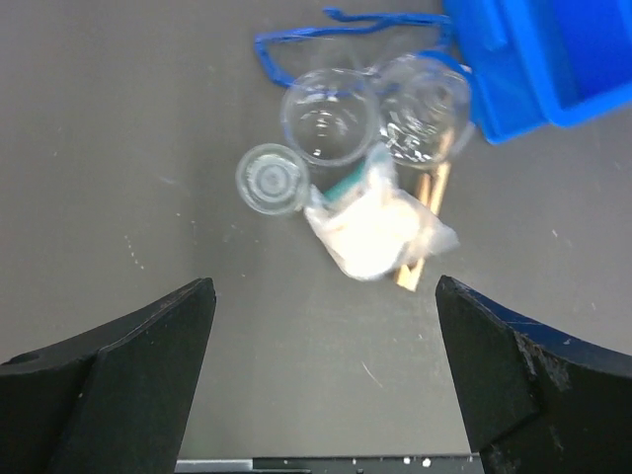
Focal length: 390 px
Between the table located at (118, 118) and the smaller flask, the one more in the foreground is the smaller flask.
The actual distance between the blue bin located at (553, 58) and the table is close to 34.2cm.
Width-wise, the smaller flask comes in at 4.0cm.
Of the whitish wad and the blue bin, the more distant from the viewpoint is the blue bin.
The thin wooden stick sits 29.6cm from the camera.
